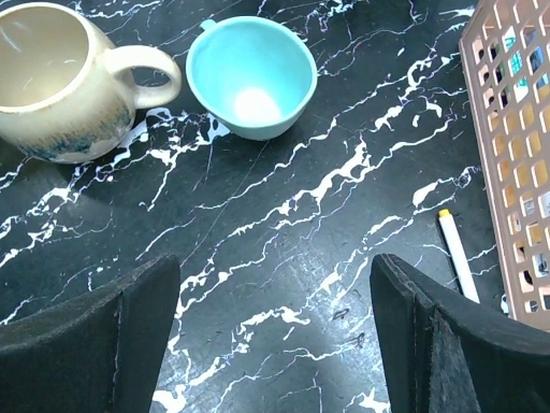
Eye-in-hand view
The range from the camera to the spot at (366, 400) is 282 millimetres.
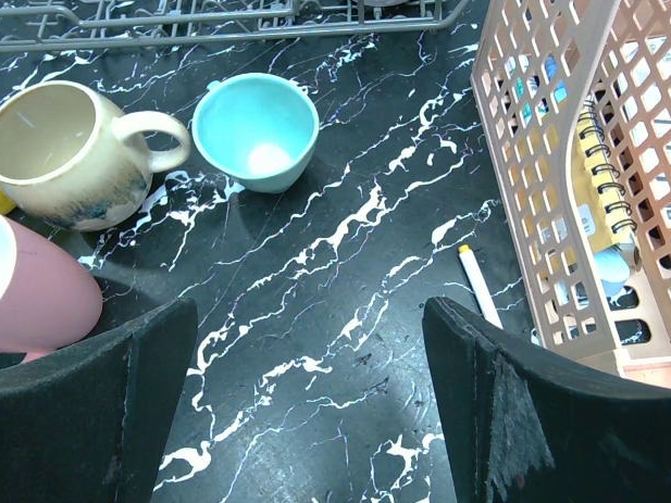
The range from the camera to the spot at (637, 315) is 289 millimetres.
